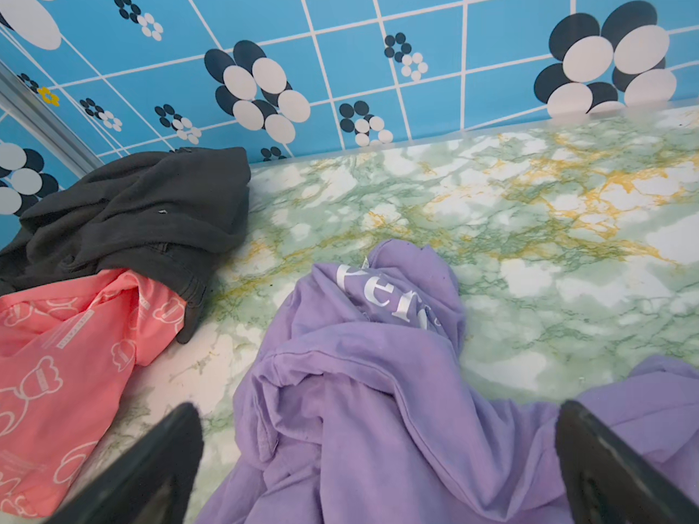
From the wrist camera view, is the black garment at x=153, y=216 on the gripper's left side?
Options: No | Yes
Yes
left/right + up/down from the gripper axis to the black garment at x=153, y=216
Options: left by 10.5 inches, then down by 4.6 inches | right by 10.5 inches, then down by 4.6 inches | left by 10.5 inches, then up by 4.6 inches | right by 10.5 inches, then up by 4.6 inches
left by 10.5 inches, then down by 4.6 inches
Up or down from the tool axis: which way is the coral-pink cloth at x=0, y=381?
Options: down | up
down
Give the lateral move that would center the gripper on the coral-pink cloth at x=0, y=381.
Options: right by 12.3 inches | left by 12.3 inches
left by 12.3 inches
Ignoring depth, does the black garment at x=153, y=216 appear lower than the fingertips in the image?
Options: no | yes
no
